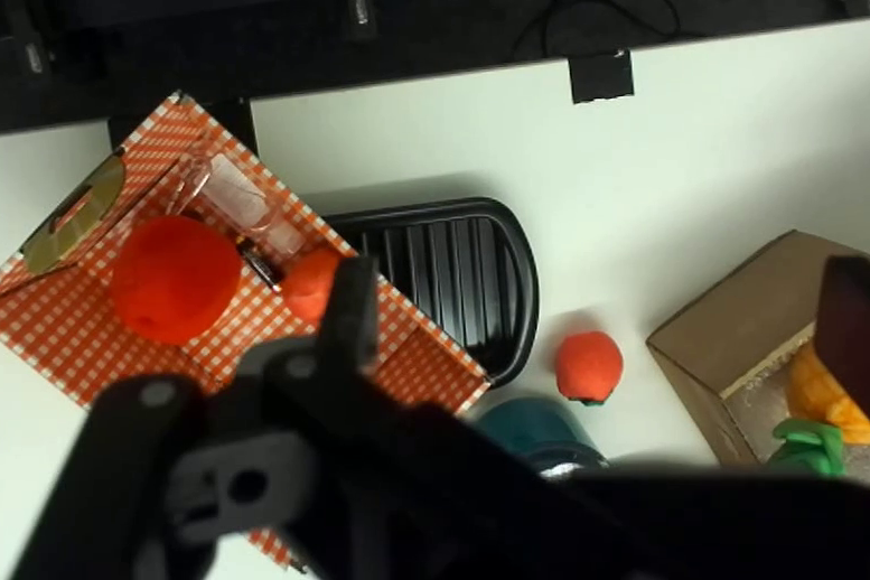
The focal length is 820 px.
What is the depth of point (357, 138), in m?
0.606
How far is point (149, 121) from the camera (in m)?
0.465
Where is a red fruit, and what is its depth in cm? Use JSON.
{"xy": [590, 357], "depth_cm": 63.0}
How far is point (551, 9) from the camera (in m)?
1.413
